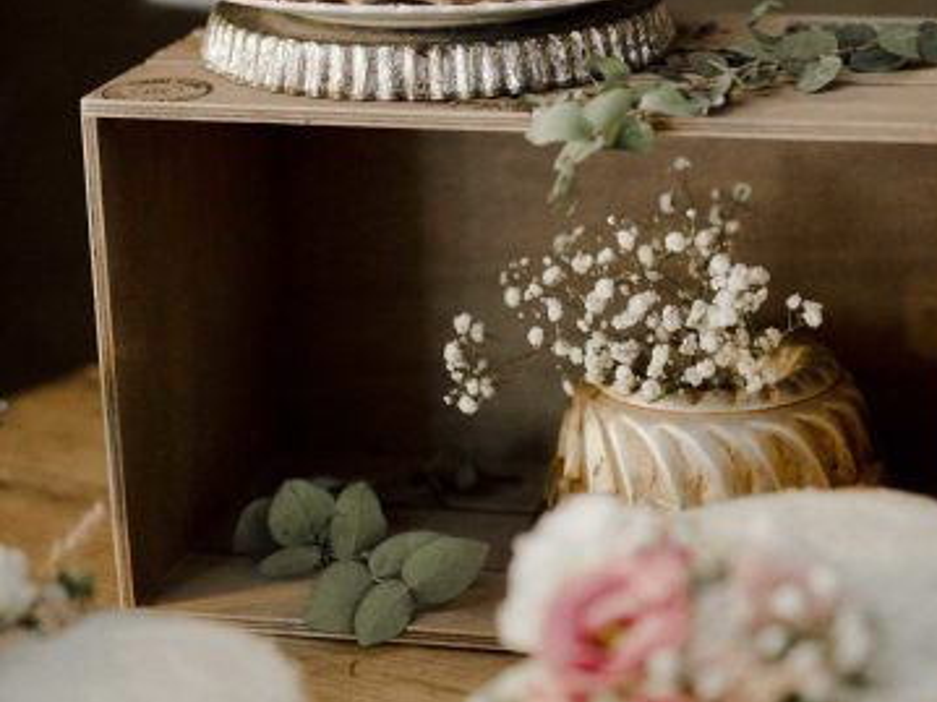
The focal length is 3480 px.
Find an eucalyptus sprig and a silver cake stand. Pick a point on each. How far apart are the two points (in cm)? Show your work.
Eucalyptus sprig: pixel (747, 76), depth ≈ 176.6 cm
Silver cake stand: pixel (431, 43), depth ≈ 174.0 cm
Difference across the image ≈ 16.0 cm
Depth difference = 176.6 - 174.0 = 2.6 cm
Straight-line distance = √(difference across the image² + depth difference²) = √(16.0² + 2.6²) = 16.2 cm
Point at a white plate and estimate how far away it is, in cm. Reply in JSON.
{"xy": [442, 11], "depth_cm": 171.2}
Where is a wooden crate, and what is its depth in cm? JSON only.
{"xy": [421, 233], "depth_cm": 200.6}
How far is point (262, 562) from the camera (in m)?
1.86
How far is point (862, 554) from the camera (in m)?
1.46
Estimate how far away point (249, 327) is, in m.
1.99
